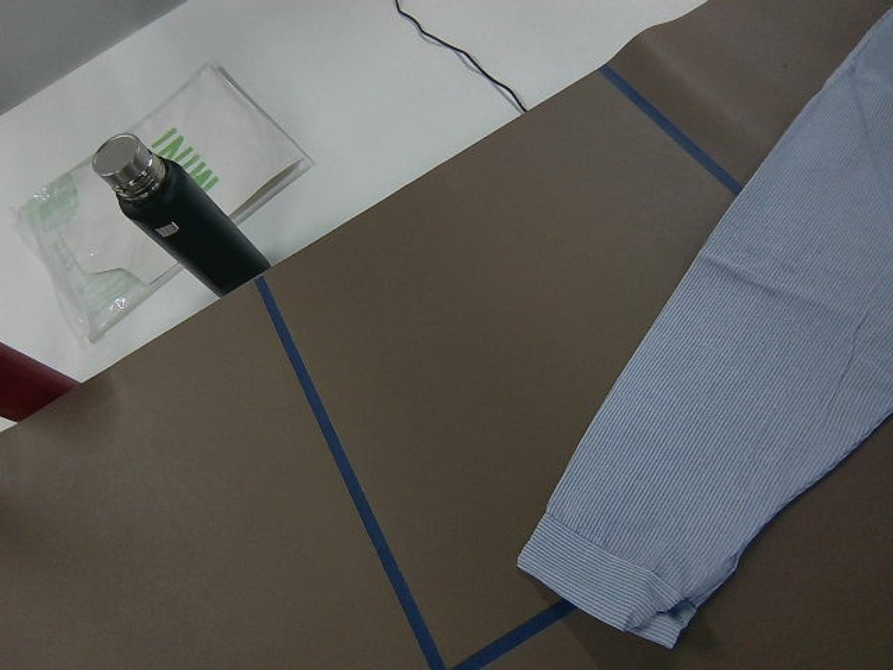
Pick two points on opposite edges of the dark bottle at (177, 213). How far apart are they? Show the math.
Physical size ≈ 6.7 cm
Edges: (154, 237), (201, 190)
Size in pixels = sqrt((201 - 154)^2 + (237 - 190)^2) = 66 px
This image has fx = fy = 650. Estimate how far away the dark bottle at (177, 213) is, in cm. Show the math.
Distance from the camera = focal length * physical size / size in pixels = 650 * 6.7 / 66 = 66.0 cm
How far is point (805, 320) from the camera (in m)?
0.49
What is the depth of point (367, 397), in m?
0.55
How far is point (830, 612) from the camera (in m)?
0.41
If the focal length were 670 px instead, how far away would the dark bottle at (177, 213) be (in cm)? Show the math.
Distance from the camera = focal length * physical size / size in pixels = 670 * 6.7 / 66 = 68.0 cm
